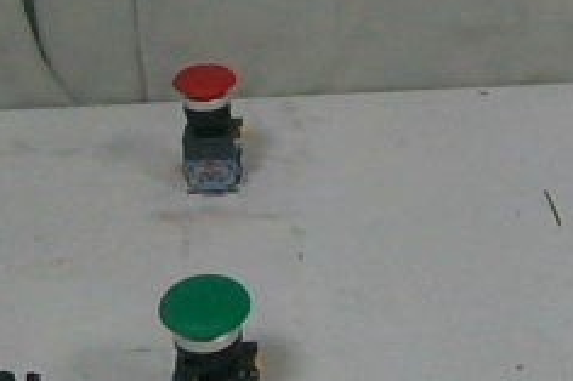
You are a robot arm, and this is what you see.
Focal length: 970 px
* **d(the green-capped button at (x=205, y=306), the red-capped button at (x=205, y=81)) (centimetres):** 21
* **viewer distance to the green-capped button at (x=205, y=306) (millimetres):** 404
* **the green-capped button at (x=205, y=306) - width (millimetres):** 38
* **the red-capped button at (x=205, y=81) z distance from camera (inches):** 23
